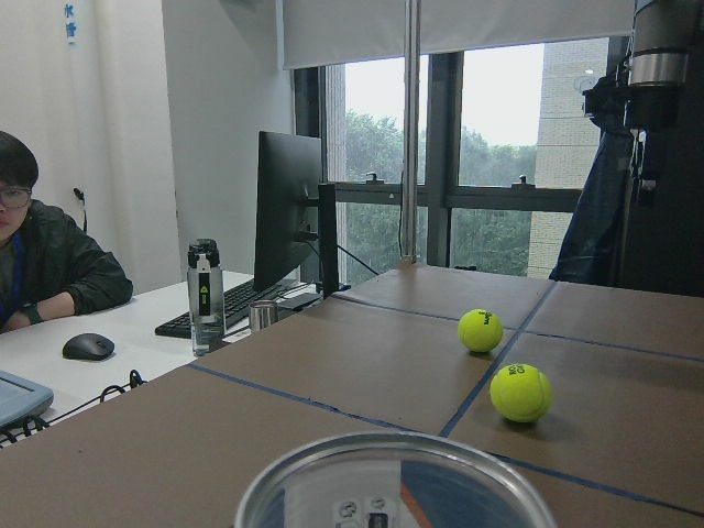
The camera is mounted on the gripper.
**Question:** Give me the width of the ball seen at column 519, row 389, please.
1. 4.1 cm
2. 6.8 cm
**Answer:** 2

